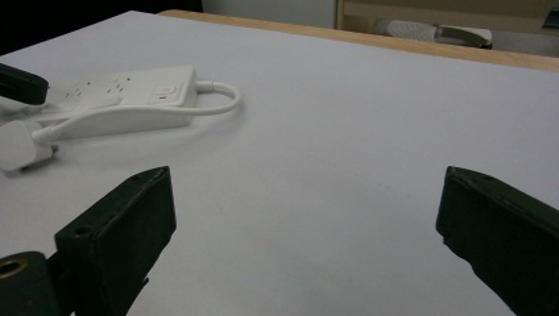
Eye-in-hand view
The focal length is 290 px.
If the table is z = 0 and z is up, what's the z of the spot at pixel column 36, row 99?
3.9 centimetres
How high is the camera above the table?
15.4 centimetres
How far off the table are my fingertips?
7.4 centimetres
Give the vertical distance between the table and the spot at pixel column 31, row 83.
5.3 centimetres
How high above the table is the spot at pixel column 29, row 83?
5.3 centimetres
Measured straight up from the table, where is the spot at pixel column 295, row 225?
0.0 centimetres
